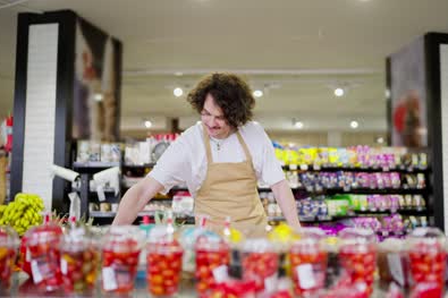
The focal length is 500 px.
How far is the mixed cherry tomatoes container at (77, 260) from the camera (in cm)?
151.0
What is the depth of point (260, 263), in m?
1.388
